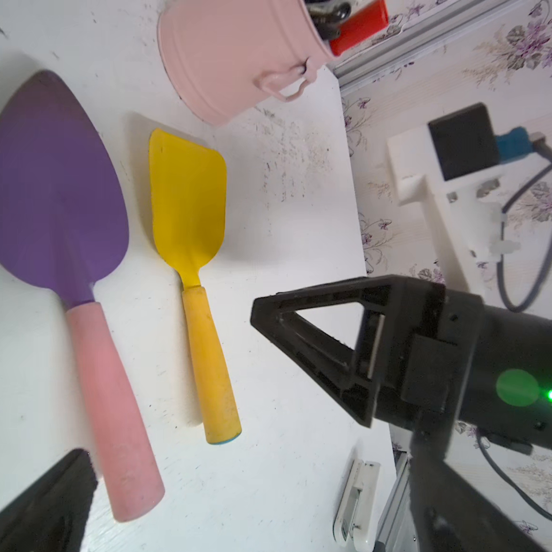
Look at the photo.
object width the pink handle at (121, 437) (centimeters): 2.4
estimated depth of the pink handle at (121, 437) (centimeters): 16.2
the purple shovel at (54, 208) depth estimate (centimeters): 17.0
